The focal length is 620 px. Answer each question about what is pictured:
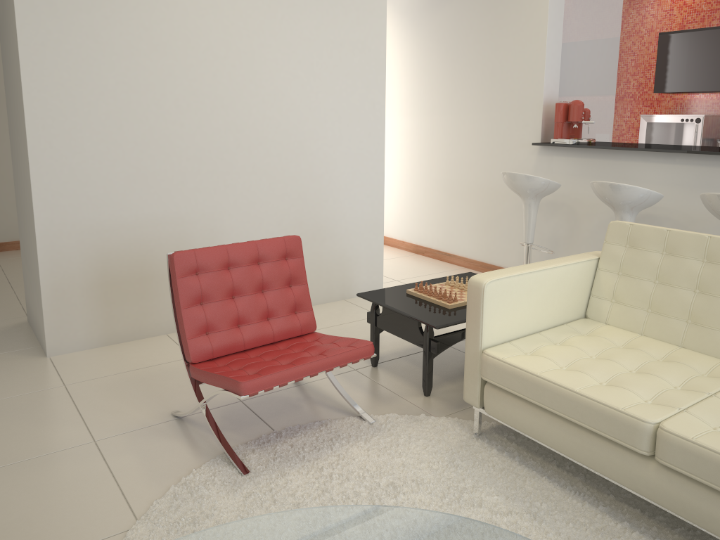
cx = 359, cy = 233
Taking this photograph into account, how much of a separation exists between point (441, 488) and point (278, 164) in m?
2.60

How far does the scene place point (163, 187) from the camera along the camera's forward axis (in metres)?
3.93

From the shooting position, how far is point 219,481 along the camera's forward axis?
2.44 meters

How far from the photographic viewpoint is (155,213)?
3925 millimetres

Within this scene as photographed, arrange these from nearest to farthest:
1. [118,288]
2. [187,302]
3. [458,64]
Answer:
[187,302], [118,288], [458,64]

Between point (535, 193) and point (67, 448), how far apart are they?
11.3 feet

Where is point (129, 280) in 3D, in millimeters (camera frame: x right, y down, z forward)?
(-1445, 294, 3894)

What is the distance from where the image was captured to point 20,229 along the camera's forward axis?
4119 millimetres

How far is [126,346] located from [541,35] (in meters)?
3.84

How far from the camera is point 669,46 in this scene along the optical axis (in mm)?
6888

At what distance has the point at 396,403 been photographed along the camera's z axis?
10.3 feet

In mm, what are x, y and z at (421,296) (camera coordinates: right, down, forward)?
(343, 351, 3465)

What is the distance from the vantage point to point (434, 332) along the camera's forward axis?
4.16 metres

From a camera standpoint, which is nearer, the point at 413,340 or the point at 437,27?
the point at 413,340

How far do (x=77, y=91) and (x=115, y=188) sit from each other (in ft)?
1.96

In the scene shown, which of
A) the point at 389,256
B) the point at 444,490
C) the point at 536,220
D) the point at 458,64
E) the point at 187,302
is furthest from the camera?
the point at 389,256

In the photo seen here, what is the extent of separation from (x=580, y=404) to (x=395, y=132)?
4.69m

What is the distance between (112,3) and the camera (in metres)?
3.59

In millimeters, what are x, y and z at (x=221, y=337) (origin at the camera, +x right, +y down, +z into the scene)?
(-636, 476, 2852)

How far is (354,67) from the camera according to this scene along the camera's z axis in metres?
4.60

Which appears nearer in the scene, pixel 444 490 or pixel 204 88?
pixel 444 490

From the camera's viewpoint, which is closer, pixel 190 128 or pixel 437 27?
pixel 190 128

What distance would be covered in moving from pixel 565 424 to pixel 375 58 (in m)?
3.18
